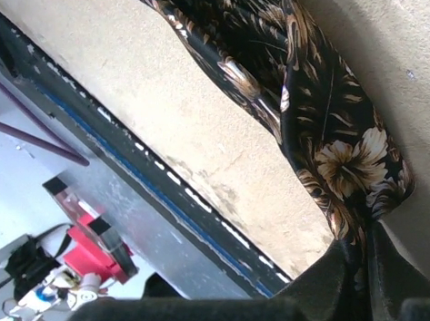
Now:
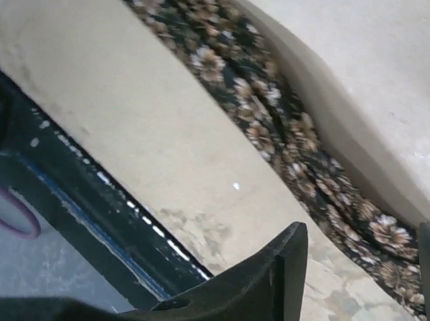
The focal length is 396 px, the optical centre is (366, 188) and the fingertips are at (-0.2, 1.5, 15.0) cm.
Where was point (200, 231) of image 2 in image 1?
[209, 187]
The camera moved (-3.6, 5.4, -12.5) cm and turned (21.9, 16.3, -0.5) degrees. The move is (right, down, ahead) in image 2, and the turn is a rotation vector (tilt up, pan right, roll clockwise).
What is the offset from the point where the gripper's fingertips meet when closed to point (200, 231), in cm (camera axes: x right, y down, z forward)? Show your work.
Match in image 1: (209, 187)
Lens distortion: small
Without the rotation = (209, 187) rotated by (-21.9, -16.3, 0.5) degrees = (33, 360)
Disparity in x = 33 - 200 = -167 px
Pixels from centre = 33 - 366 = -333 px
Depth = (focal length * move right - pixels from centre * move ahead) / disparity = (396 * (-3.6) - (-333) * (-12.5)) / (-167) = (-1425.6 - 4162.5) / (-167) = -5588.1 / (-167) = 33.5 cm
Right of the camera = (x - centre x) * depth / focal length = (200 - 366) * 33.5 / 396 = -14.0 cm
Down from the camera = (y - centre y) * depth / focal length = (231 - 188) * 33.5 / 396 = 3.6 cm
Offset = (right, down, depth) - fingertips = (-14.0, 3.6, 33.5) - (-0.2, 1.5, 15.0) = (-13.8, 2.1, 18.5) cm
If I closed now, would that point be between the fingertips? no
